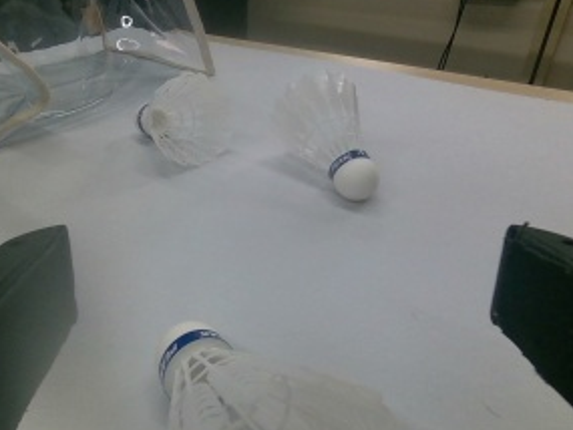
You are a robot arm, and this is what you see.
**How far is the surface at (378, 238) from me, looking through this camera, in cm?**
The depth is 23.2 centimeters.

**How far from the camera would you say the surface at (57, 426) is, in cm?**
Its depth is about 14.3 centimeters.

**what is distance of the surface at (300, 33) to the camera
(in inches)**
Somewhere near 70.2 inches.

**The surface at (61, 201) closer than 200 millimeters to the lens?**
no

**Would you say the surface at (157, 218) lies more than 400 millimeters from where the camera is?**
no

